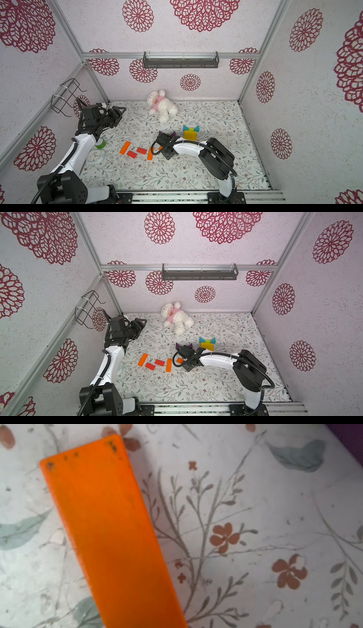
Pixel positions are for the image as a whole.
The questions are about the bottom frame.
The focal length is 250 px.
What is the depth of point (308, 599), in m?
0.120
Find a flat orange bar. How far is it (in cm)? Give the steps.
Location: (119, 562)
Opposite edges: (85, 579), (161, 550)
Size in the image = √((161 - 85)² + (579 - 550)²) = 81 px
Physical size ≈ 2.8 cm
Distance from the camera = focal length × physical size / size in the image = 250 × 2.8 / 81 = 8.6 cm
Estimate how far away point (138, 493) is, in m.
0.088
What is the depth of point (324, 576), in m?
0.120
